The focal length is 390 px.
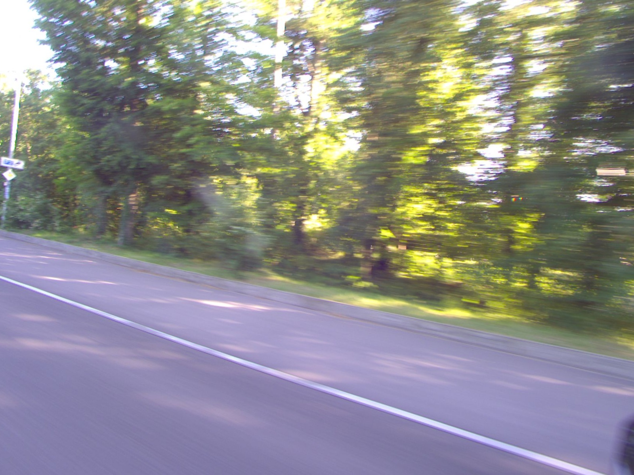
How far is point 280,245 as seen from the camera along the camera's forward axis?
17447 millimetres

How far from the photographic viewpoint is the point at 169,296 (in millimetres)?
9229

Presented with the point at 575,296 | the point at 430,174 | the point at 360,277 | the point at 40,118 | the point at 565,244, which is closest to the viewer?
the point at 565,244

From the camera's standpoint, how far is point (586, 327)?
8421mm

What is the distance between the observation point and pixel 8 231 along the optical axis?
64.2 ft

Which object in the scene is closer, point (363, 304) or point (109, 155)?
point (363, 304)

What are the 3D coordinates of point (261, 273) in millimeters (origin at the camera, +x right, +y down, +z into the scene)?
(-1798, 1119, 12439)

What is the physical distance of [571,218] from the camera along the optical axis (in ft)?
27.7

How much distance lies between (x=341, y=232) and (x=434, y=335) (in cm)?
582

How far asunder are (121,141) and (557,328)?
16.5 metres

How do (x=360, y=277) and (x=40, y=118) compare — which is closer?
(x=360, y=277)

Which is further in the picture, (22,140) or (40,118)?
(22,140)

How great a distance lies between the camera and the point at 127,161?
15.8 meters

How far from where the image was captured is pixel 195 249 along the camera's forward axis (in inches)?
559

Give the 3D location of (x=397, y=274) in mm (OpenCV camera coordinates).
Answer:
(3771, 1693, 18491)

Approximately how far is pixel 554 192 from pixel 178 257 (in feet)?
44.5

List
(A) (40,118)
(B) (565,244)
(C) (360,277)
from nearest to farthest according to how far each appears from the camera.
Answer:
(B) (565,244) → (C) (360,277) → (A) (40,118)

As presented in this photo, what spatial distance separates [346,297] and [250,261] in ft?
11.0

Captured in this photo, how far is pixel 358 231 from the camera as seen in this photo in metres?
13.9

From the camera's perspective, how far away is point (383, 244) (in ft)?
64.3

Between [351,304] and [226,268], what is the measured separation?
4678 millimetres

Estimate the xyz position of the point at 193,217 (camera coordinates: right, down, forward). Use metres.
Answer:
(-5.20, -0.80, 16.26)

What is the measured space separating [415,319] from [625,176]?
15.9ft
